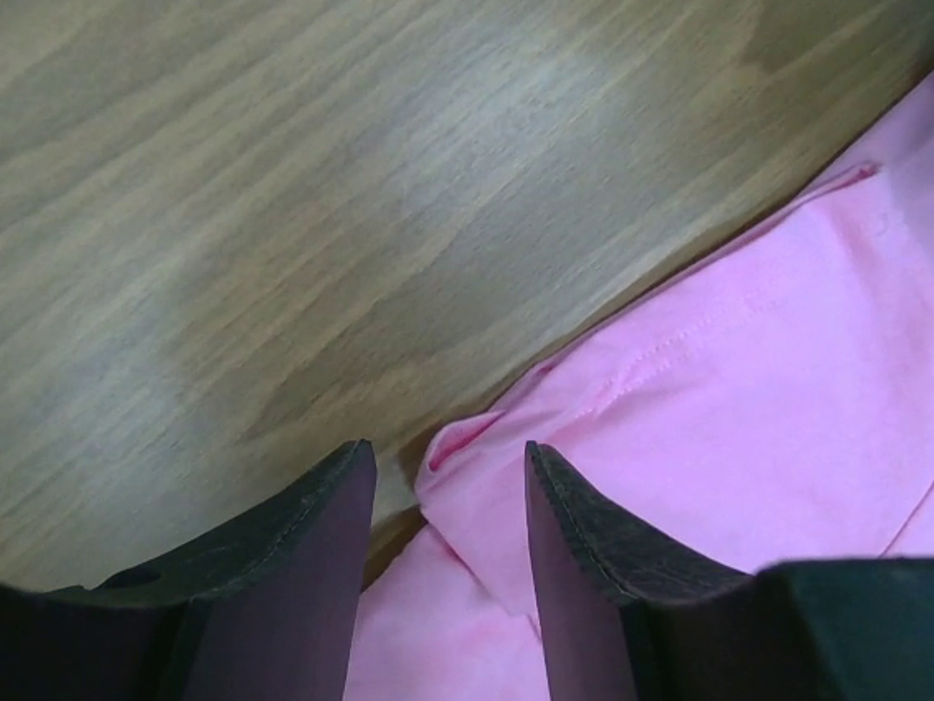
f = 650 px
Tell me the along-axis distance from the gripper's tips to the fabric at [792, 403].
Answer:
2.0 in
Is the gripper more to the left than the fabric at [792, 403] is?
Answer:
yes
